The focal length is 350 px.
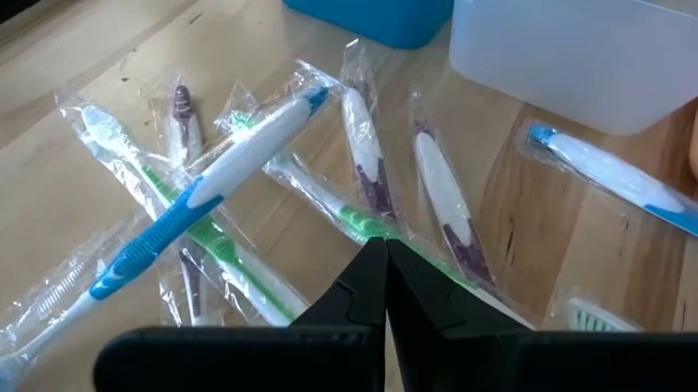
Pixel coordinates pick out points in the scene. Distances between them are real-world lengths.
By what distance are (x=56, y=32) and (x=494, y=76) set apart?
0.283 meters

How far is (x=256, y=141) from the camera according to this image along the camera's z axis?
0.461 ft

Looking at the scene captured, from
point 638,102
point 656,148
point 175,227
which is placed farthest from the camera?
point 656,148

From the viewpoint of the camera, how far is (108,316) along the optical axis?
14.3 cm

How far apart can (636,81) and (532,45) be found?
0.046 metres

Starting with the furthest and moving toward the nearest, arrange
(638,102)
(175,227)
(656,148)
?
1. (656,148)
2. (638,102)
3. (175,227)

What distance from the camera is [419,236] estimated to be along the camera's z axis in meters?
0.155

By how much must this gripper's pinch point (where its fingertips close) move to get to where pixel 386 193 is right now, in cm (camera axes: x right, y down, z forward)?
(0.6, -2.3, 5.4)

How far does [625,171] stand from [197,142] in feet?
0.687

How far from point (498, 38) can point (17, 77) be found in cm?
27.9

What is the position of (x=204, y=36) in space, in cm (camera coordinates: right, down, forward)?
(-9.7, -10.8, 23.1)

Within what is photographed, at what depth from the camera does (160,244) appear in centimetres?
13.5

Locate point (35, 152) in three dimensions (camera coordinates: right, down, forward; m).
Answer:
(-0.169, -0.026, 0.187)

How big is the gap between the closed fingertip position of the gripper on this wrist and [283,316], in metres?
0.048

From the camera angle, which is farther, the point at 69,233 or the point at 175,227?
the point at 69,233

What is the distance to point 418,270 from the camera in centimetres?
8.1

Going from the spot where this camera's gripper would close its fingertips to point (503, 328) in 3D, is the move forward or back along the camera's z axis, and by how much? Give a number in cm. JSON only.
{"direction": "back", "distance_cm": 5.2}

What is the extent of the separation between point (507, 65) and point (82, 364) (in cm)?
23.4

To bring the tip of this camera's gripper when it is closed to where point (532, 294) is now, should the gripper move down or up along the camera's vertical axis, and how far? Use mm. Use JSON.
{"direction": "down", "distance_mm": 20}

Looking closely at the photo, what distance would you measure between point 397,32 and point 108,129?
16.2 centimetres

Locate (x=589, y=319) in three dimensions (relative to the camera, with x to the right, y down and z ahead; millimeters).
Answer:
(92, 46, 136)

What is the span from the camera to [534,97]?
191mm

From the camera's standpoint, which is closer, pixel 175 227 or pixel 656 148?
pixel 175 227

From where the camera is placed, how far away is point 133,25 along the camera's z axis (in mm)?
237

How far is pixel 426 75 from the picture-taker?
210 mm

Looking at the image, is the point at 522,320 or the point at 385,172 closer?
the point at 522,320

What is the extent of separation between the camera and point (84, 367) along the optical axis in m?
0.136
